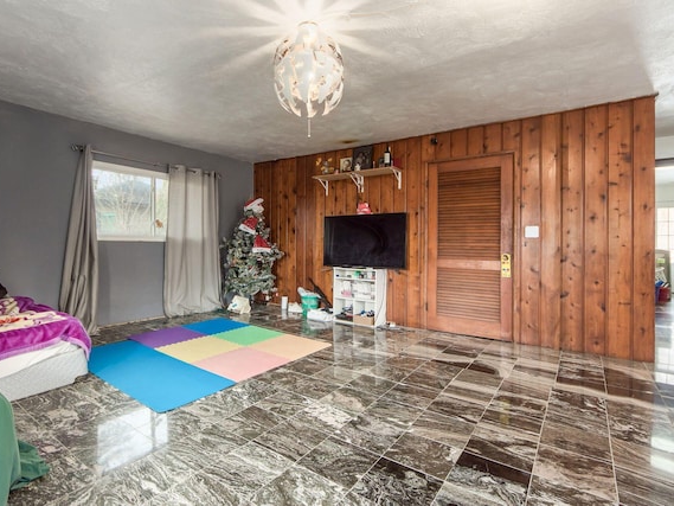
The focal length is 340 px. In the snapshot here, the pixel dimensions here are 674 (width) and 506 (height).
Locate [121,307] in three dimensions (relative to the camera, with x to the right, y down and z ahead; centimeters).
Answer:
(-287, 72, 447)

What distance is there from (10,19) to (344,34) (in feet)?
7.16

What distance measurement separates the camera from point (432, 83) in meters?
3.05

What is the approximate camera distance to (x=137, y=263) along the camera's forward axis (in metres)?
4.65

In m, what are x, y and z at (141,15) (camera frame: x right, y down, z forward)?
(-1.25, -1.51, 2.15)

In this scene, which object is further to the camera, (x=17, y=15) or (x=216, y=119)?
(x=216, y=119)

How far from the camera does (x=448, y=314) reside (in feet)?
14.2

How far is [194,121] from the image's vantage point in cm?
403

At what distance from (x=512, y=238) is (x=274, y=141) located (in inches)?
133

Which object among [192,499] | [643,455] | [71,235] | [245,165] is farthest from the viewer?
[245,165]

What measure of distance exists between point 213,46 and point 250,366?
2613 mm

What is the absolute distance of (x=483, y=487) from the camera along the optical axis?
1577 millimetres

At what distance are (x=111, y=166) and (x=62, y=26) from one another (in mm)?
2407

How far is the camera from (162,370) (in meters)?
2.95

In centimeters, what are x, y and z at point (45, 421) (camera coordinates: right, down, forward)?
(-184, 106, 211)

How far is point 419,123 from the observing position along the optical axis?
13.3 feet

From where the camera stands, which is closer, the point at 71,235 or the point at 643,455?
the point at 643,455

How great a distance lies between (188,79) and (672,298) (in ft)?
32.3

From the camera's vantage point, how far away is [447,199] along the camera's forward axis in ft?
14.2

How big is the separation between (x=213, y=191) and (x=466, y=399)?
4.65m

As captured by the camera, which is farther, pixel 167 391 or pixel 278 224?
pixel 278 224

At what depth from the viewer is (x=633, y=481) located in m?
1.63

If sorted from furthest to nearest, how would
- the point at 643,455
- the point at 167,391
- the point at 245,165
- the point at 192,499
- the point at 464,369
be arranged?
1. the point at 245,165
2. the point at 464,369
3. the point at 167,391
4. the point at 643,455
5. the point at 192,499
